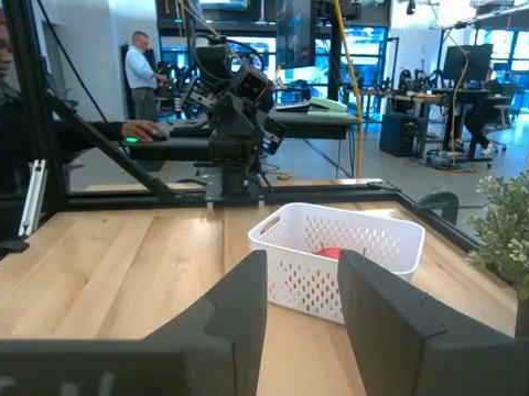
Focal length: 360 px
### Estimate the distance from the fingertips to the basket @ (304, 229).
My estimate: 433 mm.

